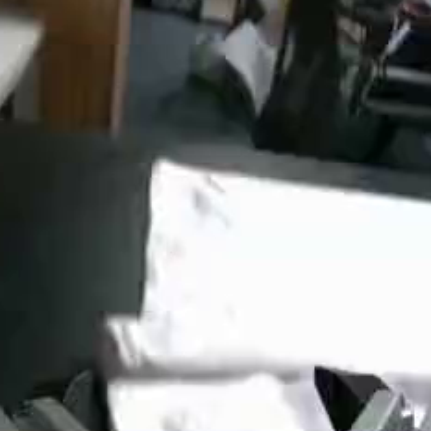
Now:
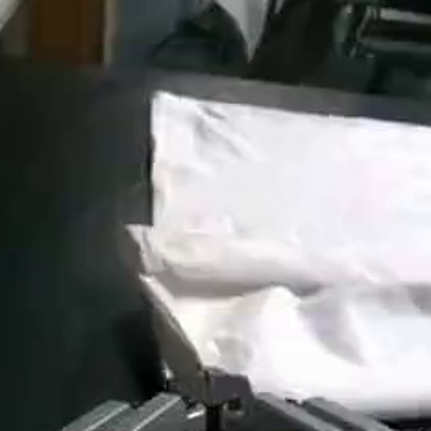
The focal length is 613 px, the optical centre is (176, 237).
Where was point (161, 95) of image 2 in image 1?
[162, 166]
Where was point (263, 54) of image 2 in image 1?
[269, 112]
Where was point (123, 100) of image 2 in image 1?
[124, 171]
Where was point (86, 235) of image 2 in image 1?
[79, 314]
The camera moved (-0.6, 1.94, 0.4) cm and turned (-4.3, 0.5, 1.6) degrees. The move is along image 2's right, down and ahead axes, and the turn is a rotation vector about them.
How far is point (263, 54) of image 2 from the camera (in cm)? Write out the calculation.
Match in image 1: (269, 112)
Lens distortion: small
Without the rotation = (269, 112) rotated by (4.3, -0.5, -1.6) degrees = (261, 61)
Parallax in y = 61 - 54 = 7 px, too small to triangulate
Depth ≈ 182.9 cm
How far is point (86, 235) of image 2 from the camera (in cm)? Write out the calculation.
Match in image 1: (79, 314)
Lens distortion: small
Without the rotation = (79, 314) rotated by (4.3, -0.5, -1.6) degrees = (76, 270)
Parallax in y = 270 - 235 = 35 px
Pixels from centre = 270 - 237 = 33 px
Depth = (focal length · move down - pixels from centre · move ahead) / parallax = (613 · 1.94 - 33 · 0.4) / 35 = (1189.22 - 13.2) / 35 = 1176.02 / 35 = 33.6 cm
